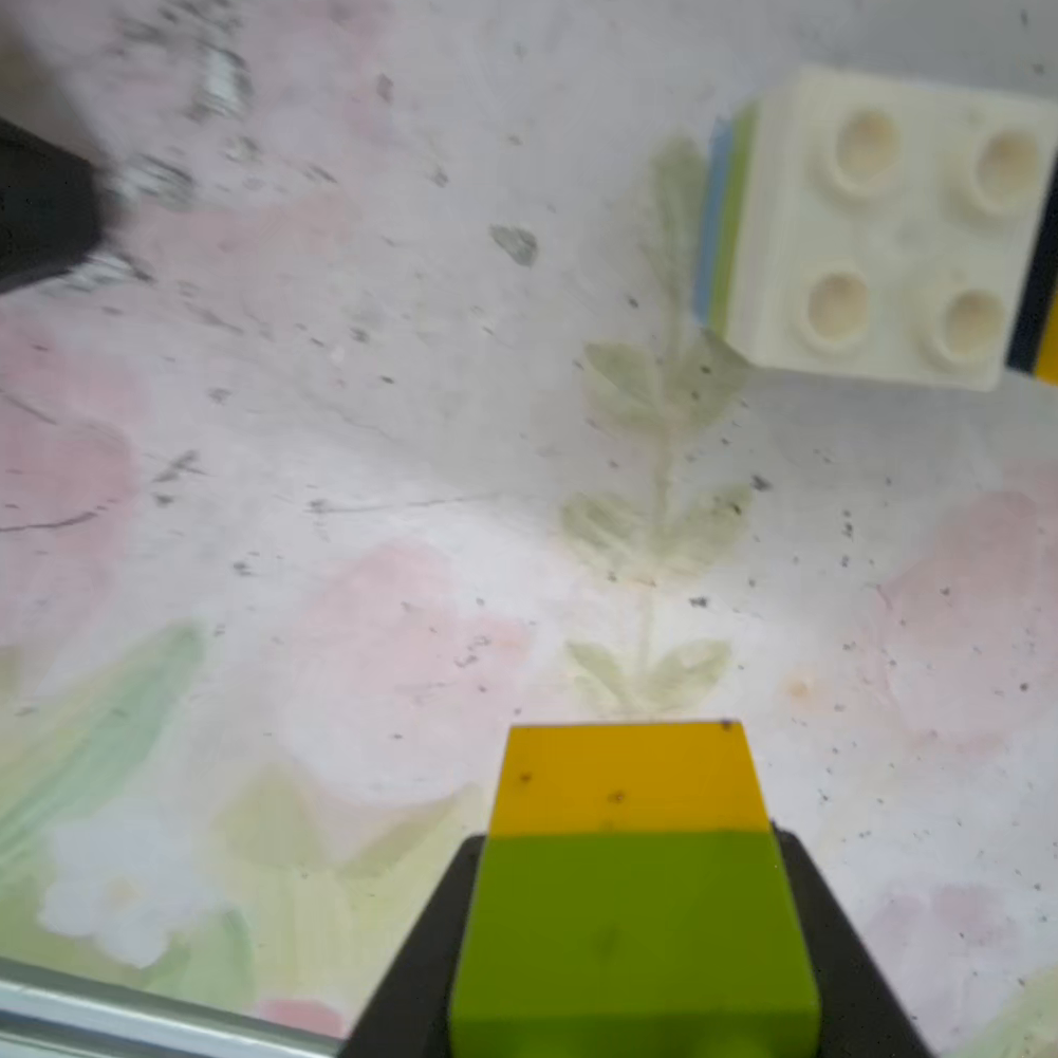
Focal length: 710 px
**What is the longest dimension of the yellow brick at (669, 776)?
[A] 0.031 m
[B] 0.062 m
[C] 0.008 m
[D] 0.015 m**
A

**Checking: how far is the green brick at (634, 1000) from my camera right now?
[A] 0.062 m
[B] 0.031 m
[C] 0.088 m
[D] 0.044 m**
A

